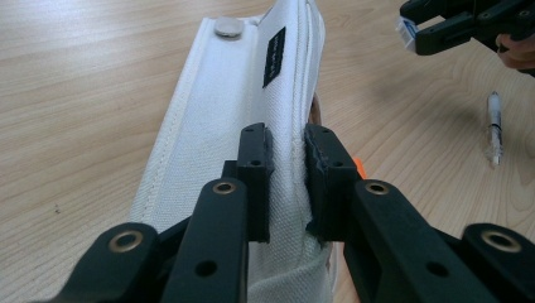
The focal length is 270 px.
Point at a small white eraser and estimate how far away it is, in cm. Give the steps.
Pixel: (229, 25)
Opposite edges: (215, 27), (242, 27)
Apparent span = 242 − 215 = 27 px
Actual span ≈ 2.6 cm
Depth = focal length × actual span / apparent span = 270 × 2.6 / 27 = 26.0 cm
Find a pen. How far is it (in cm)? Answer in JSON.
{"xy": [495, 152], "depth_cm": 28.7}
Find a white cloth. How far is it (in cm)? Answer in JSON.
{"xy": [223, 101], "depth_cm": 21.2}
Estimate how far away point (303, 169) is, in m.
0.103
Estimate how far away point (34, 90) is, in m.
0.183
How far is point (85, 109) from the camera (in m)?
0.185
